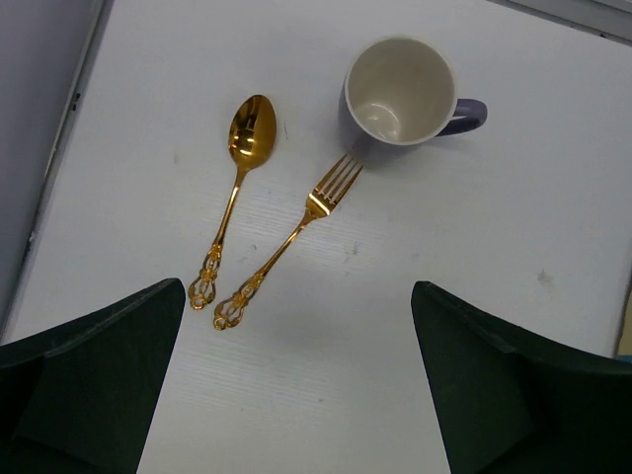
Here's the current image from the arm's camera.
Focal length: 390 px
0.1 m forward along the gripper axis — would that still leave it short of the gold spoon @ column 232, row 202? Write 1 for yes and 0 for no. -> 1
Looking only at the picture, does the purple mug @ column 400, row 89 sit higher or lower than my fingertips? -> In the picture, the purple mug @ column 400, row 89 appears higher than the fingertips.
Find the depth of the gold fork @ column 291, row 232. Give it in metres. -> Somewhere near 0.369 m.
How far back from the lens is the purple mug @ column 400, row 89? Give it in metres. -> I'd estimate 0.325 m.
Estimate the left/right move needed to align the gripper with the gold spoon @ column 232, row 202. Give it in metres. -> 0.071 m left, more or less.
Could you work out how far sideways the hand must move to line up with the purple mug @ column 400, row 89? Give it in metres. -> 0.079 m right to line up with the purple mug @ column 400, row 89.
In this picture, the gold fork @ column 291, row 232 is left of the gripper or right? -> That's left.
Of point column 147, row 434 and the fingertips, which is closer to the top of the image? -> The fingertips are closer to the top edge than point column 147, row 434.
